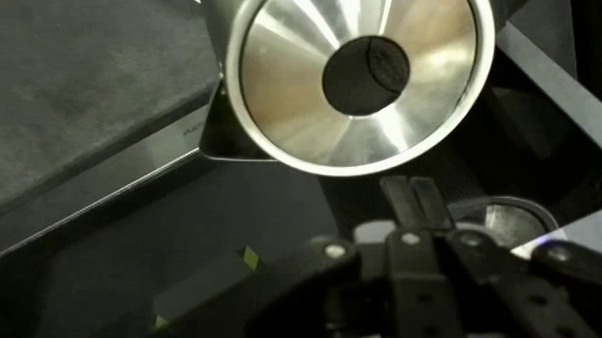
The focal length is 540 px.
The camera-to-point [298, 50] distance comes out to 9 in.
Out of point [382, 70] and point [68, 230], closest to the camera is point [382, 70].
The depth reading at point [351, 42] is 8 in.
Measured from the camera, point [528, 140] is 11 in away.
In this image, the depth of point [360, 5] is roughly 8 in.
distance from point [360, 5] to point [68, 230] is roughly 13 in
